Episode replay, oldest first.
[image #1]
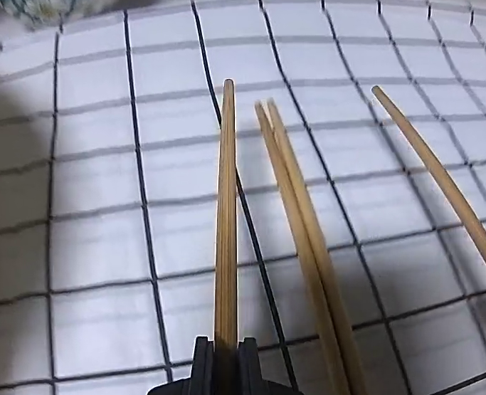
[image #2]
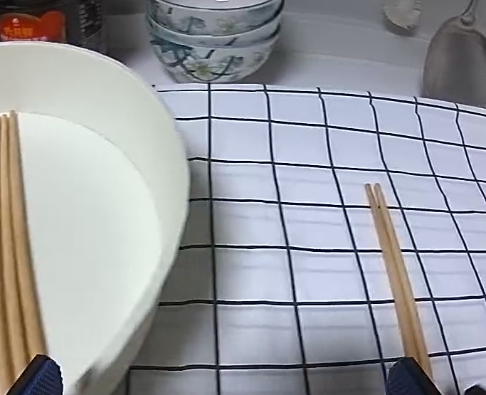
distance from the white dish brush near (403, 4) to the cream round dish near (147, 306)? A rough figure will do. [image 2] 42 centimeters
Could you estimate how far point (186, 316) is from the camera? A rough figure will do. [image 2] 23 centimeters
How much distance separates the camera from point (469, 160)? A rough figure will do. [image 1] 24 centimeters
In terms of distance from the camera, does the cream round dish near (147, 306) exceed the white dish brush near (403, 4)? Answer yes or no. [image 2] no
